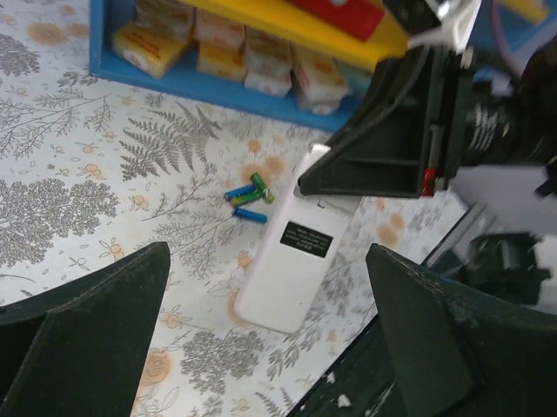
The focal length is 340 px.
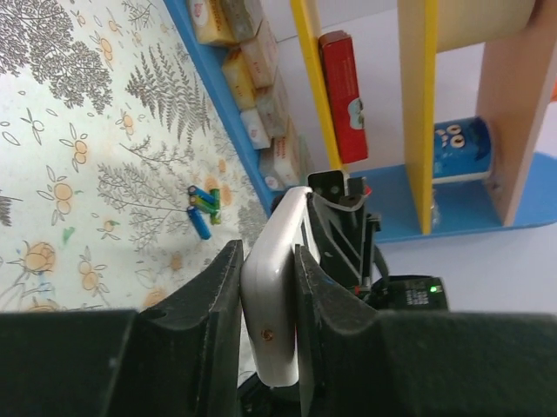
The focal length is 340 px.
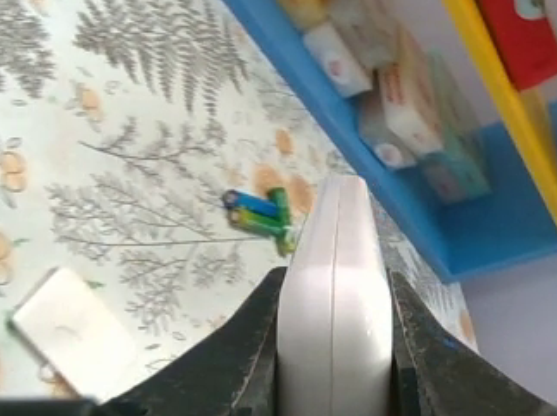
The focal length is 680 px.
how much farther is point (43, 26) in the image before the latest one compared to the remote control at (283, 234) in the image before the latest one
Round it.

Roughly 8 cm.

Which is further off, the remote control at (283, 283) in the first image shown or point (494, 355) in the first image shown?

The remote control at (283, 283) in the first image shown.

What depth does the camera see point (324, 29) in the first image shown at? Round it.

Roughly 43 cm.

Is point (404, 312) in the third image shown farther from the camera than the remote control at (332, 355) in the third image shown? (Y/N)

Y.

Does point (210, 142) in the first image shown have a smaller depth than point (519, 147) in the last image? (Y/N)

Y.

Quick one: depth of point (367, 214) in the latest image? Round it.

Roughly 14 cm.

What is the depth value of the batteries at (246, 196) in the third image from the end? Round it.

Roughly 42 cm.

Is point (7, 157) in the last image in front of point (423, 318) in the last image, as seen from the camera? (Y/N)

N.

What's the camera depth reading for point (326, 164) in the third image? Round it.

Roughly 53 cm.

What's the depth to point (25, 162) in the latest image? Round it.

Roughly 28 cm.

